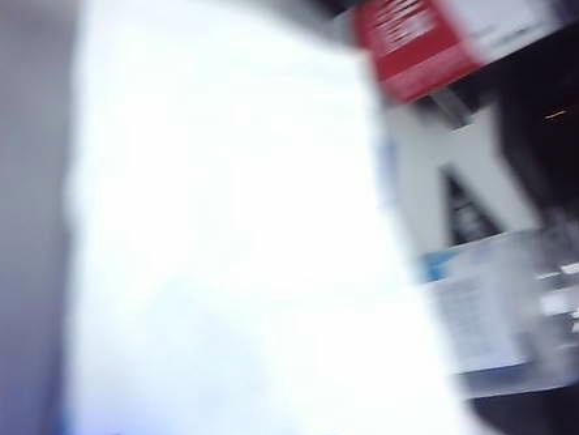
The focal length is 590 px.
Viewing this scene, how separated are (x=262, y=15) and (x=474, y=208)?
0.276m

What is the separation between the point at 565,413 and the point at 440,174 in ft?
0.721

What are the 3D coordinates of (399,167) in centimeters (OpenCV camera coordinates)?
(7.7, -3.5, 41.6)

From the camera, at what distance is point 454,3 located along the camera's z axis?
0.969 feet

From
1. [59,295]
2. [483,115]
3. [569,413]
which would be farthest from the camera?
[483,115]

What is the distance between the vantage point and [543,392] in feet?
1.646

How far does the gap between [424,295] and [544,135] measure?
17.86 inches

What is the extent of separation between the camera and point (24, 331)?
0.164 metres

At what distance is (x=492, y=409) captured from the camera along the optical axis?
0.408 metres

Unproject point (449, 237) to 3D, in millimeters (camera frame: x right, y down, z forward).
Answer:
(121, 15, 449)

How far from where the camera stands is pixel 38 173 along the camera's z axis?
0.183 meters

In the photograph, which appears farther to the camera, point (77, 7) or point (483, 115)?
point (483, 115)

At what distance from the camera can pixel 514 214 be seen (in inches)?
24.64

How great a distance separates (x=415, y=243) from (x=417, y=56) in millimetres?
132

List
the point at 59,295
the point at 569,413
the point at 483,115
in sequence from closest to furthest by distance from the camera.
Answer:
the point at 59,295
the point at 569,413
the point at 483,115

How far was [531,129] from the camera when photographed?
0.715 m

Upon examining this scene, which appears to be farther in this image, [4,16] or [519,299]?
[519,299]

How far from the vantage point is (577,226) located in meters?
0.750

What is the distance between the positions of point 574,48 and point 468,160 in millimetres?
242

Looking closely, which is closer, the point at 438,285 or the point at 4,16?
the point at 4,16

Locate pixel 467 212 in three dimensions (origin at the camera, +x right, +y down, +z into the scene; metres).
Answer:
(0.149, -0.004, 0.499)

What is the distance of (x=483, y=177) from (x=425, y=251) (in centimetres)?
20.3

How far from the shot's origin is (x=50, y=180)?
0.185 metres
